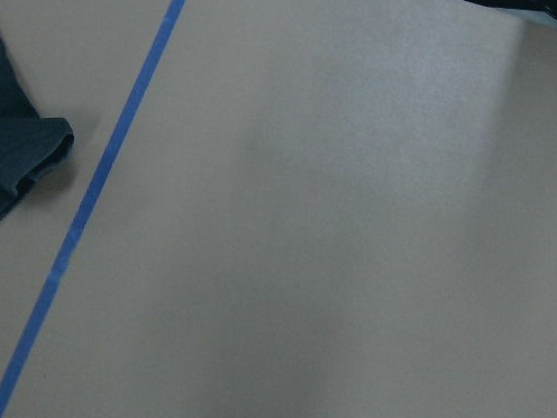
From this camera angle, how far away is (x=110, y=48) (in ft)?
1.261

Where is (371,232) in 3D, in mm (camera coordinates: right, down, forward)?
(62, 15, 348)

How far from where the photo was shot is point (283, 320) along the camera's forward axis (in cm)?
34.1

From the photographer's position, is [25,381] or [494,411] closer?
[494,411]

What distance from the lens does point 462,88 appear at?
36.1 centimetres

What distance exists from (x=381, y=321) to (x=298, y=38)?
20.8 centimetres

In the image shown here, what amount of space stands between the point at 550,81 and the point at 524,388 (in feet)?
0.688

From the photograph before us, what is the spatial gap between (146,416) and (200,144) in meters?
0.180

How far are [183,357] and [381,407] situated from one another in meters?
0.129

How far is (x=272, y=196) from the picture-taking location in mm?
356

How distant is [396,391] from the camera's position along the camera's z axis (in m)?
0.328

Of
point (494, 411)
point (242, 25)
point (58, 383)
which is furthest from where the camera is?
point (242, 25)

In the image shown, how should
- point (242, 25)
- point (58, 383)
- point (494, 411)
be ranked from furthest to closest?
point (242, 25), point (58, 383), point (494, 411)

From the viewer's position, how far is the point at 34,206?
368mm

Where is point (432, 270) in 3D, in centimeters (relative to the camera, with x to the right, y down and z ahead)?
(10.2, 4.0, 34.1)

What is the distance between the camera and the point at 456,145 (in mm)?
354

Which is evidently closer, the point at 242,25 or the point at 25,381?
the point at 25,381

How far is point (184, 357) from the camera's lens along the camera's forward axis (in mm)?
341

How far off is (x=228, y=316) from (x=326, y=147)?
13.1 cm

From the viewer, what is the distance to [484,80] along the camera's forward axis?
0.361 meters

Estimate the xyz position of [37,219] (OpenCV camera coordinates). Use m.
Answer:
(-0.166, 0.007, 0.366)

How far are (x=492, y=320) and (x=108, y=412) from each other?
0.826 ft
